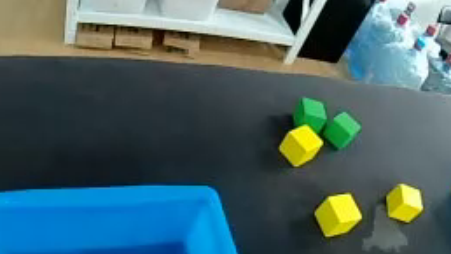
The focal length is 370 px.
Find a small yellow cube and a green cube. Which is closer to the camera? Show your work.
Small yellow cube: at (338, 216), depth ≈ 34.1 cm
Green cube: at (341, 132), depth ≈ 43.9 cm
Comparison: 34.1 < 43.9
Answer: small yellow cube
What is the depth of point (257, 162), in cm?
38.6
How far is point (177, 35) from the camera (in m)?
1.597
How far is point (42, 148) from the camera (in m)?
0.291
